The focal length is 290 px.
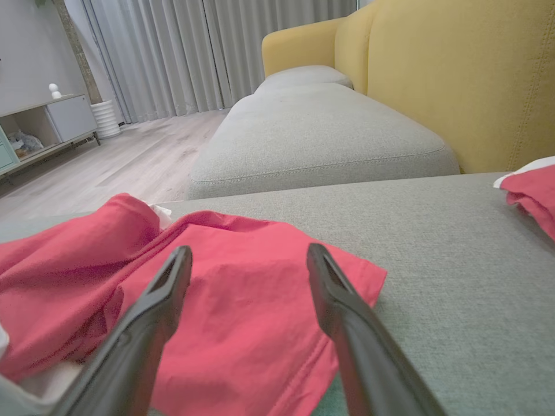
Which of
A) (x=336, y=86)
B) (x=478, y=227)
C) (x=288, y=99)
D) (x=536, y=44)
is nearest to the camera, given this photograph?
(x=478, y=227)

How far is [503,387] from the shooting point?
14.4 cm

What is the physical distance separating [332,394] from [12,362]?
16.2 cm

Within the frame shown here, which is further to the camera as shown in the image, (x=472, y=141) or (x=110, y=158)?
(x=110, y=158)

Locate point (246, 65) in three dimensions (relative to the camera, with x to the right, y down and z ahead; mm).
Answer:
(-361, -1623, 3359)

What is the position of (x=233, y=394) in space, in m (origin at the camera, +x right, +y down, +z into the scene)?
(-0.020, 0.088, 0.125)

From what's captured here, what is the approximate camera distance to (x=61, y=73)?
2714mm

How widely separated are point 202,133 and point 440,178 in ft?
7.79

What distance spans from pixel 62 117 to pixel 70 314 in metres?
2.87

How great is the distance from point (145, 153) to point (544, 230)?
7.820 feet

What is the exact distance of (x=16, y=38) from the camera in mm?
2246

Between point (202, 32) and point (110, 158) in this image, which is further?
point (202, 32)

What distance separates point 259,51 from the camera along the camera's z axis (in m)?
3.29

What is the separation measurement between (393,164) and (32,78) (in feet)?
10.48

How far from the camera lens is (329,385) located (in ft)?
0.46

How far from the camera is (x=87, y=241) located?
0.572ft

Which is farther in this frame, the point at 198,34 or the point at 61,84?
the point at 198,34

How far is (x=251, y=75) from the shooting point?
3407 millimetres

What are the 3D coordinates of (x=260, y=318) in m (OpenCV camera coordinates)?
(-0.010, 0.064, 0.160)

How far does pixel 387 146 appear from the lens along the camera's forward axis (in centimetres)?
60.6

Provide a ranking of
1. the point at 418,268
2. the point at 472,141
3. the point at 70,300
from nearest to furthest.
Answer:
1. the point at 70,300
2. the point at 418,268
3. the point at 472,141

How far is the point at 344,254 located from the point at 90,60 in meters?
3.99

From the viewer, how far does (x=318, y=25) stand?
8.151 feet
